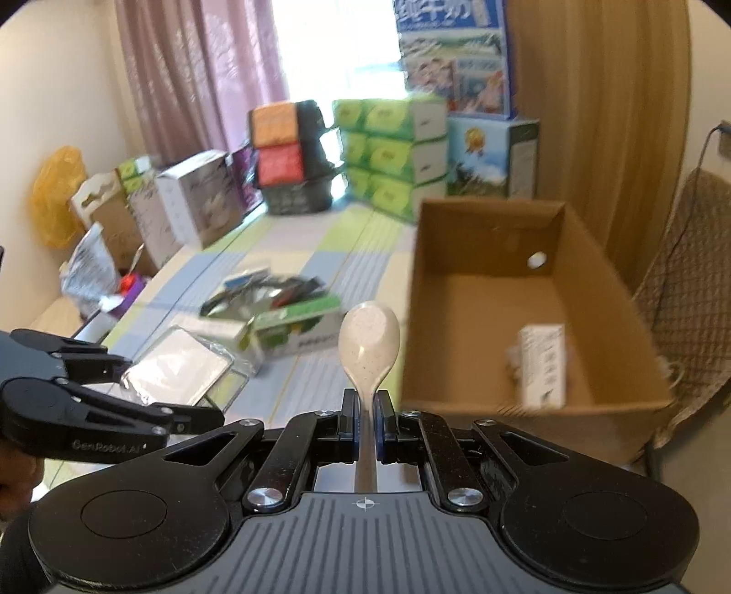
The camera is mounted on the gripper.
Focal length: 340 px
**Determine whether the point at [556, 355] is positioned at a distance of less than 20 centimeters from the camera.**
no

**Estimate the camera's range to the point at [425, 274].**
53.1 centimeters

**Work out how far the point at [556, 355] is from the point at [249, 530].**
31.8 centimeters

